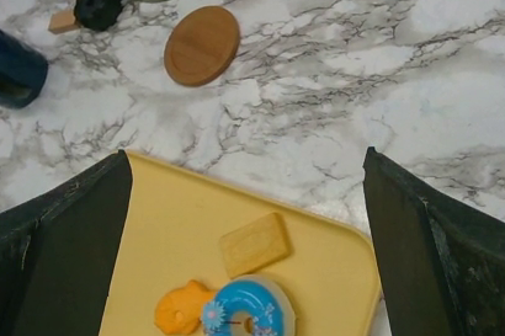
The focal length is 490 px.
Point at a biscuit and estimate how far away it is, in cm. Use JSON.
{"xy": [255, 244], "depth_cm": 38.2}
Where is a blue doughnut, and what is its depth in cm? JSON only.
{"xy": [249, 324], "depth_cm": 34.5}
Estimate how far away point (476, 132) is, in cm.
34.4
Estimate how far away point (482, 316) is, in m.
0.069
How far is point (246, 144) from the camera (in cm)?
43.3
